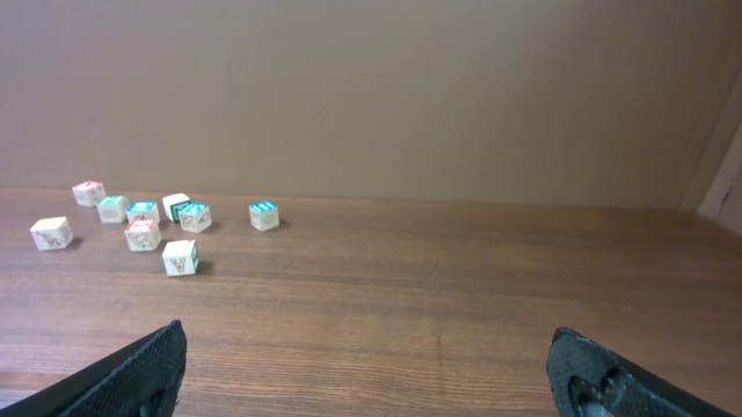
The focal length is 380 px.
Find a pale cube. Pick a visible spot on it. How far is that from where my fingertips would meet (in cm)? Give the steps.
Where the fingertips would meet: pixel (366, 345), depth ~ 9.5 cm
Pale cube: pixel (50, 231), depth ~ 46.3 cm
Ahead = object depth - fingertip depth = 46.3 - 9.5 = 36.8 cm
Right of the fingertips ~ -39.4 cm
Down from the fingertips ~ -0.5 cm
Straight-line distance = sqrt(ahead**2 + right**2 + down**2) = sqrt(36.8**2 + (-39.4)**2 + (-0.5)**2) = 53.9 cm
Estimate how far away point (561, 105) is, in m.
0.567
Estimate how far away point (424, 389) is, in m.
0.298
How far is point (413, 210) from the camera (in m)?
0.594
